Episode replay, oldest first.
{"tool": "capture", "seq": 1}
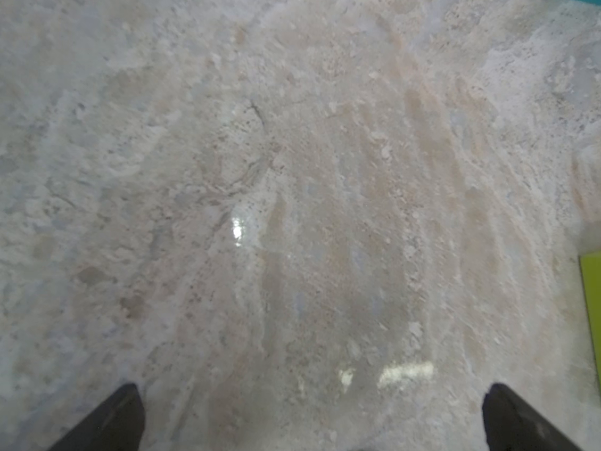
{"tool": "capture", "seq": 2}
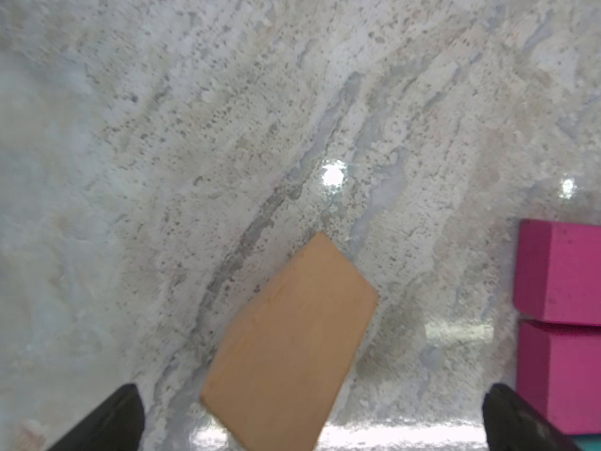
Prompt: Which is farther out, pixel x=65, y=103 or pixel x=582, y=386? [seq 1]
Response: pixel x=582, y=386

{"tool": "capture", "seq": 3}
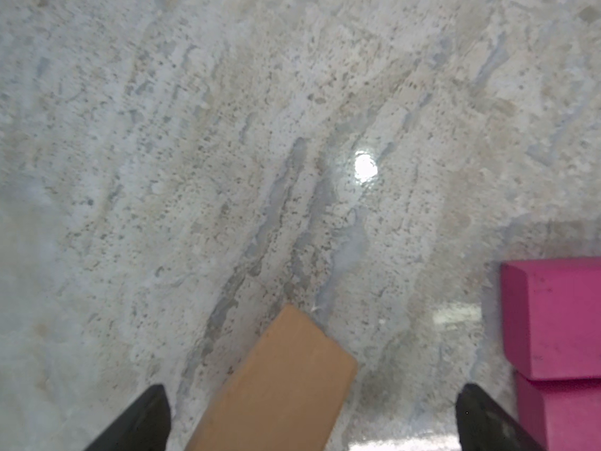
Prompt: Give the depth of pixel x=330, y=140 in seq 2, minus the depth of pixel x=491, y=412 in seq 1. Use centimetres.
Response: 2.1 centimeters

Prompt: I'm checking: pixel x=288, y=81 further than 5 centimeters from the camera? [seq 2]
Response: yes

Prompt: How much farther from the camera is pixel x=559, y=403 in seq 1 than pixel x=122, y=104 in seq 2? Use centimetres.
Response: 3.2 centimeters

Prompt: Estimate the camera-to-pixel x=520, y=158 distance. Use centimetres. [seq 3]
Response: 10.7 centimeters

